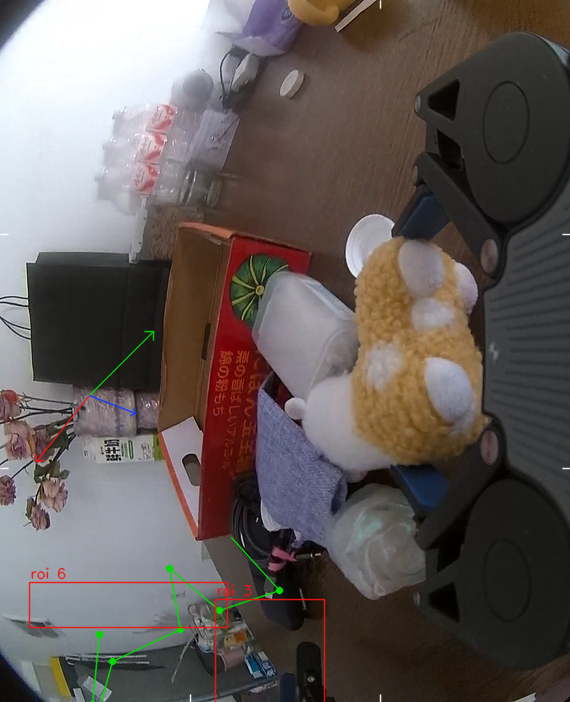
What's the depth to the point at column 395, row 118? about 0.19 m
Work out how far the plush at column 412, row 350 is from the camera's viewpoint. about 0.11 m
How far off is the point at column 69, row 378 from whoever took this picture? about 0.51 m
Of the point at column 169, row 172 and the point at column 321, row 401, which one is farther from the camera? the point at column 169, row 172
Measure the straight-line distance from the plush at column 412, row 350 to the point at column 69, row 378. about 0.66 m
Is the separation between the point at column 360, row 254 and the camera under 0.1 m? no
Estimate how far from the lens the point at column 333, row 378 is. about 0.15 m
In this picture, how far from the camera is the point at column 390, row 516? about 0.14 m
